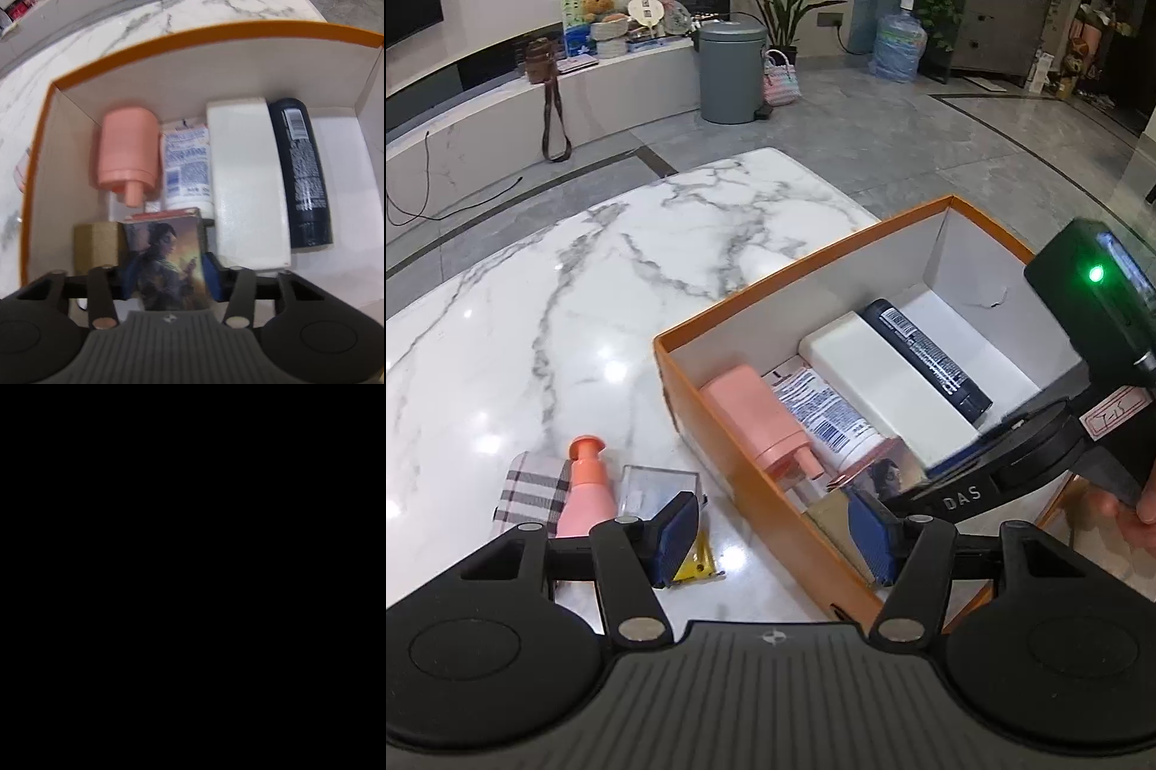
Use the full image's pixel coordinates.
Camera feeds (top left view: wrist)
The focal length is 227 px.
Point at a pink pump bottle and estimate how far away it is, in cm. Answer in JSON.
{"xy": [126, 151], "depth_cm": 18.7}
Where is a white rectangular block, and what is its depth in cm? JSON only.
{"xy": [247, 181], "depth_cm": 17.6}
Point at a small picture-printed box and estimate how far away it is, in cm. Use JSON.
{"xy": [166, 260], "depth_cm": 13.1}
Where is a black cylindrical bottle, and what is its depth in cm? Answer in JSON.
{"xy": [302, 172], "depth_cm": 16.3}
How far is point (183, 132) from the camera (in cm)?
21.8
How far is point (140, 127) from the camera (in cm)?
19.1
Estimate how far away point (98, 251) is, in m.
0.159
